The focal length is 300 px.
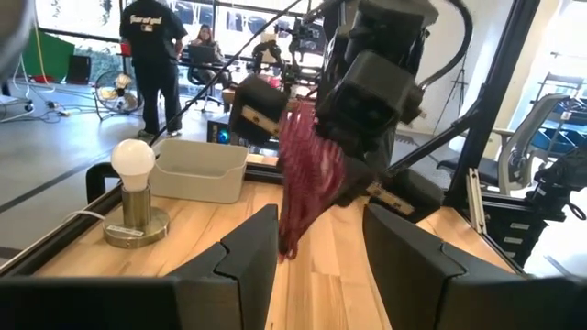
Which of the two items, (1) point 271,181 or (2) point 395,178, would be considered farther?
(1) point 271,181

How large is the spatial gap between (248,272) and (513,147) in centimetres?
238.8

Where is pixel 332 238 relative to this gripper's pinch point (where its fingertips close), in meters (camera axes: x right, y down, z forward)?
(0.057, 0.109, 0.427)

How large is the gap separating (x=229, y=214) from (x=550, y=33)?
15.185 ft

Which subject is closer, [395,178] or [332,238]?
[395,178]

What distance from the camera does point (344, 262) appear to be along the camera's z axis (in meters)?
0.477

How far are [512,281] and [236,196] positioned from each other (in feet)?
1.915

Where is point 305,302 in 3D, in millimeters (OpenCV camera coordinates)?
(14, 178, 390)

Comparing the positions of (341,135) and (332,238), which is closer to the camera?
(341,135)

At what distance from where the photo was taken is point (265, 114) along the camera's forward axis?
24.7 cm

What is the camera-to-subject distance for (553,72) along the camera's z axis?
3619 mm

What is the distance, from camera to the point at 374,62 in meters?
0.215

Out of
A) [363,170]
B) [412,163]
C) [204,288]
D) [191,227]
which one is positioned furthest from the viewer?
[412,163]

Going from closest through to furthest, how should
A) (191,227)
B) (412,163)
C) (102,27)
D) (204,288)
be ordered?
1. (204,288)
2. (191,227)
3. (412,163)
4. (102,27)

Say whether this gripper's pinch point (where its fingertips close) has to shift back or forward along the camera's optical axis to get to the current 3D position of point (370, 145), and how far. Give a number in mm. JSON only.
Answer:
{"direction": "forward", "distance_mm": 134}

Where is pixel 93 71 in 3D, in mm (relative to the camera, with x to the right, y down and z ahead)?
(-2919, -1382, 4241)

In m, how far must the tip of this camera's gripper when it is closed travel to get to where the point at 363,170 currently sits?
0.126

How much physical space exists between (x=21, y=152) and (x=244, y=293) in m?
3.489

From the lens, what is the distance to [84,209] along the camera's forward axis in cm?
47.9

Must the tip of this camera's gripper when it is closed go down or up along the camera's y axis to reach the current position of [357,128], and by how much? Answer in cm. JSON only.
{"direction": "up", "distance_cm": 5.0}

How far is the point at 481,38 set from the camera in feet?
13.515

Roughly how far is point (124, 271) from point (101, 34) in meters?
5.017

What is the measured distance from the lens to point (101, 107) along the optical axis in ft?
12.377

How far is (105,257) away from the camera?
41.6 centimetres

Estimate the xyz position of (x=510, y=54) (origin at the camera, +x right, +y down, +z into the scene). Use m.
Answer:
(0.436, -0.230, 0.596)

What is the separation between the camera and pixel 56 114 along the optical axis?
361.4 centimetres

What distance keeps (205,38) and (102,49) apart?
1.808m
